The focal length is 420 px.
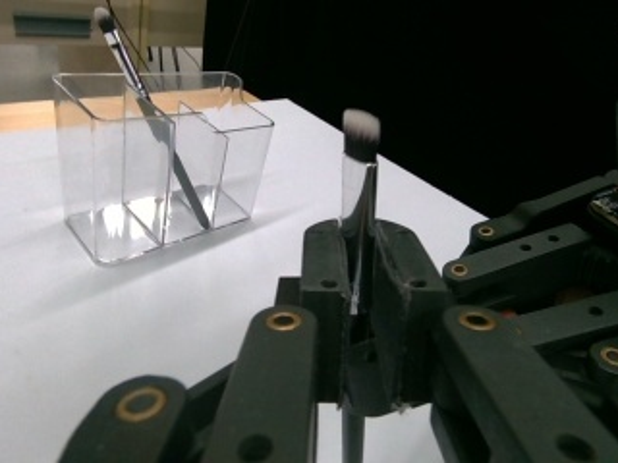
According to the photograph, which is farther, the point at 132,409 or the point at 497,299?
the point at 497,299

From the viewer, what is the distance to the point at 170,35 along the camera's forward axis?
1.460m

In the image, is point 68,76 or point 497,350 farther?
point 68,76

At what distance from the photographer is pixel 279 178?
417mm

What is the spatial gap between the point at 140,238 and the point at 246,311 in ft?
0.276

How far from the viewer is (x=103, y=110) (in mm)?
256

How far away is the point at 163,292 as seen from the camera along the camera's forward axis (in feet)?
0.856

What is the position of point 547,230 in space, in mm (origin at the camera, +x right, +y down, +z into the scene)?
(81, 0, 141)

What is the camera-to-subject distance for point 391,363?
8.4 centimetres

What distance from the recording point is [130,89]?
0.855 feet

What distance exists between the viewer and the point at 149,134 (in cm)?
23.0

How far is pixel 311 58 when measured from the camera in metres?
1.130

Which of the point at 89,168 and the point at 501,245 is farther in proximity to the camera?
the point at 89,168

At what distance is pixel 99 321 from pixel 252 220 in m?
0.147

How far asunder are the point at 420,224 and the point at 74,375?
1.055ft

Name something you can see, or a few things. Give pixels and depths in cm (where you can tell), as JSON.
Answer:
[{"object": "organizer", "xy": [221, 153], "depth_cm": 27.8}, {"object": "makeup brush", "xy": [360, 182]}, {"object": "leaning brush", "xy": [140, 91], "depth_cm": 26.3}]

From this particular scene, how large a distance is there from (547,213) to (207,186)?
0.209 metres

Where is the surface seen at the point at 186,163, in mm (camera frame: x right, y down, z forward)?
(-77, -43, 261)
